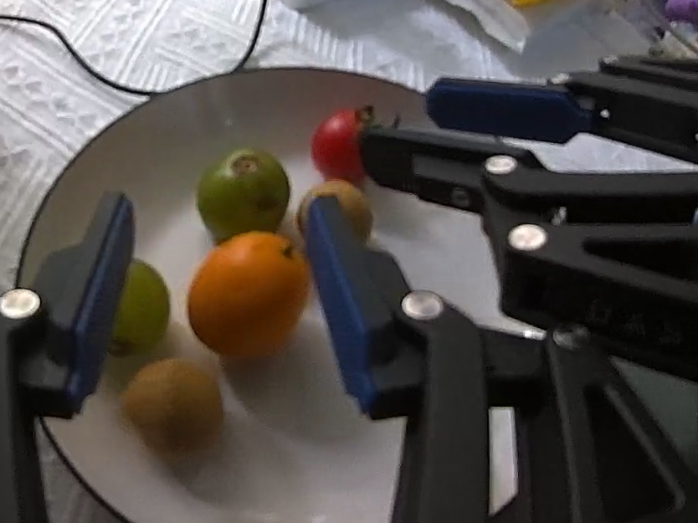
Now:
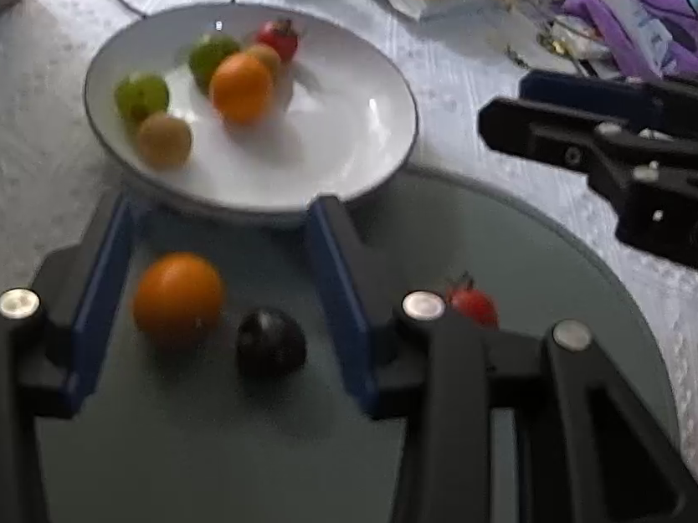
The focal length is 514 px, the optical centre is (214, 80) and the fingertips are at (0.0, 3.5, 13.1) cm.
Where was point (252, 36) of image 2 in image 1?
[306, 152]
